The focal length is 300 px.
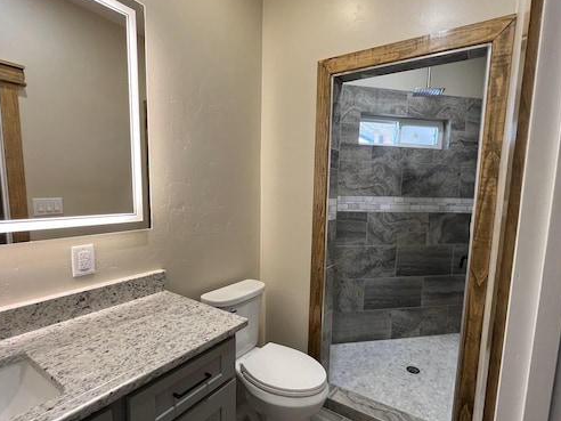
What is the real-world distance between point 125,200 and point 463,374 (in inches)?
70.1

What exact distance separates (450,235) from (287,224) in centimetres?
168

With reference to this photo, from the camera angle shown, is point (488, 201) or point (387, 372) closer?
point (488, 201)

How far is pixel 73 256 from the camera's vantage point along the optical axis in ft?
3.95

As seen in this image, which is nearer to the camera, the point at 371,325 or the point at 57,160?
the point at 57,160

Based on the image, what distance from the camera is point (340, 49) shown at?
5.65 ft

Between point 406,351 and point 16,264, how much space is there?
2668 mm

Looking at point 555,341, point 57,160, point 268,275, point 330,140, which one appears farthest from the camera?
point 268,275

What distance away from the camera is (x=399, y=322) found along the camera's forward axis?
271 centimetres

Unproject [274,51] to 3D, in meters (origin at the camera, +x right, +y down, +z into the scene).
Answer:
(-0.03, -1.00, 1.98)

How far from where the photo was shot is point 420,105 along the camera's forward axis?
2584 millimetres

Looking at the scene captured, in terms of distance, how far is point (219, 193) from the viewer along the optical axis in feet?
5.84

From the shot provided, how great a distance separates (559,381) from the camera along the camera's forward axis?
0.38 m

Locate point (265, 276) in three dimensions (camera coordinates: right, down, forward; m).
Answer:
(-0.10, 0.47, 2.14)

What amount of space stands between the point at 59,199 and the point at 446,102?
281 cm

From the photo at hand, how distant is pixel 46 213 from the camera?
3.77ft

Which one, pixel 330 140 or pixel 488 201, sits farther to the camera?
pixel 330 140

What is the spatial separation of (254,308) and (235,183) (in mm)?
767

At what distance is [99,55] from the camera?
1.28m

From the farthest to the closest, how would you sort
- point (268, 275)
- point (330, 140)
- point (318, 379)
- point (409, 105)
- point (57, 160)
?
point (409, 105) → point (268, 275) → point (330, 140) → point (318, 379) → point (57, 160)

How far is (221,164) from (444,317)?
2488 mm

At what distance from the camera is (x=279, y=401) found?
1.39 meters

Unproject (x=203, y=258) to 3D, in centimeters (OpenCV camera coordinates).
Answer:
(-42, 27, 171)
